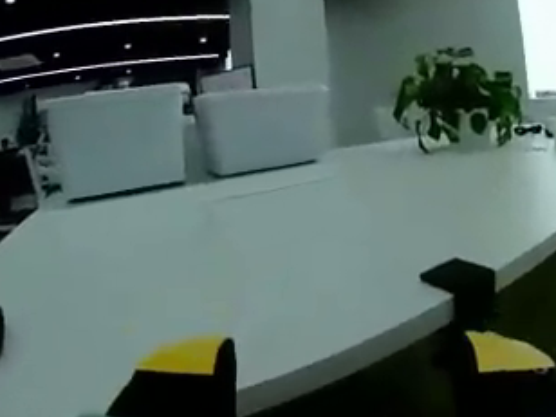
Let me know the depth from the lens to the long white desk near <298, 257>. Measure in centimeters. Roughly 42.2 centimeters.
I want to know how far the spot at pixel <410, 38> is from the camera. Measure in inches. The camera is 137.8 inches from the spot at pixel <410, 38>.
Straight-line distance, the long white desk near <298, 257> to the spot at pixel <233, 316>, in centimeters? I'd say 13.4 centimeters.
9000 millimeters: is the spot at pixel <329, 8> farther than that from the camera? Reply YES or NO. NO
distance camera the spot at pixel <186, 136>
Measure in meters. I'd say 1.171 meters.
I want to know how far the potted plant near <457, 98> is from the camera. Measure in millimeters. Its depth is about 1055 millimeters.
